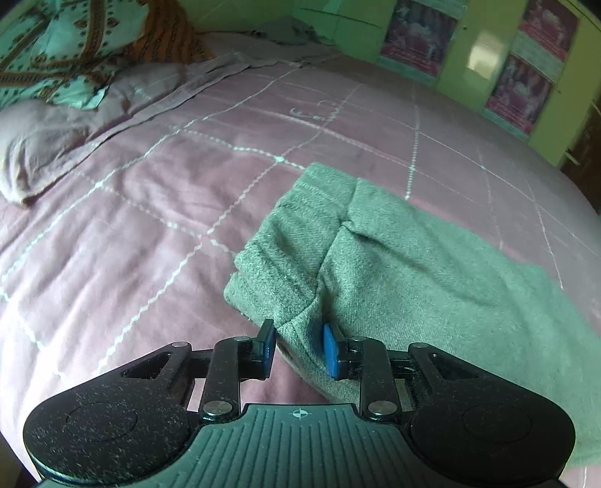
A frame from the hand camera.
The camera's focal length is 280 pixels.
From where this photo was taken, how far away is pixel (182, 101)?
392 mm

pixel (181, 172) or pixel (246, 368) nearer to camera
pixel (246, 368)

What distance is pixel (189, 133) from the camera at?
318 mm

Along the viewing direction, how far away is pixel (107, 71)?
316 mm

